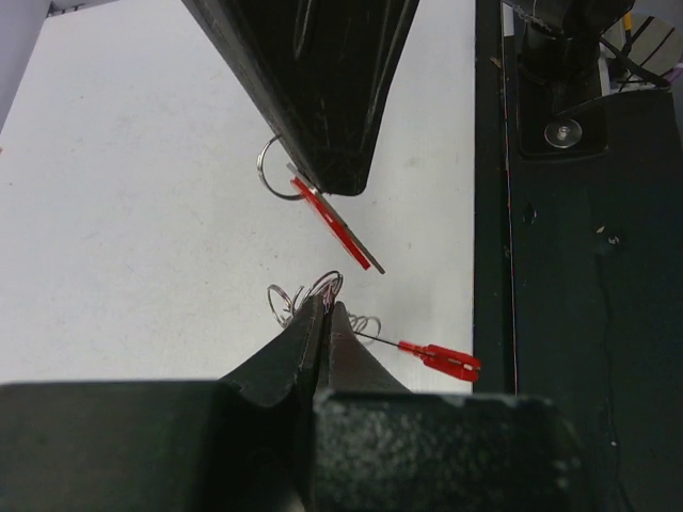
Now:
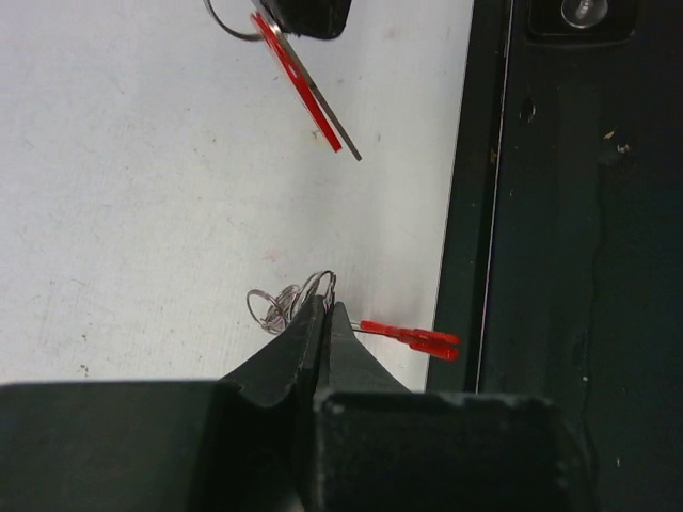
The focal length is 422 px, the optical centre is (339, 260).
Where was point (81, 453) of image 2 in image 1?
on the gripper
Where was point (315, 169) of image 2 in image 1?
[359, 274]
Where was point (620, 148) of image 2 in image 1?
[611, 240]
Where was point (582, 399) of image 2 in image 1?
[614, 463]
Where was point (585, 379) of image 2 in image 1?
[613, 444]
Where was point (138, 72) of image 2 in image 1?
[213, 206]
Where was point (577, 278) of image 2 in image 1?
[592, 353]
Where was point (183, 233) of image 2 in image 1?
[254, 334]
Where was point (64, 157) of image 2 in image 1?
[157, 277]
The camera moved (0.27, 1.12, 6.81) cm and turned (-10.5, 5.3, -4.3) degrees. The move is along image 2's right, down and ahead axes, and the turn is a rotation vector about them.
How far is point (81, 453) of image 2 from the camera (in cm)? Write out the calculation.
Match in image 1: it moves with the camera, so can't triangulate
Depth by eye ≈ 3.0 cm
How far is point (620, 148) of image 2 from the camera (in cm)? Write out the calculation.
Match in image 1: (611, 240)
Lens distortion: small
With the camera's turn undone = (611, 240) rotated by (10.5, -5.3, 4.3) degrees = (567, 183)
Disparity in x = 567 - 620 = -53 px
Pixels from centre = 567 - 339 = 228 px
Depth = (focal length · move right - pixels from centre · move ahead) / disparity = (422 · 0.27 - 228 · 6.81) / (-53) = (113.94 - 1552.68) / (-53) = -1438.74 / (-53) = 27.1 cm
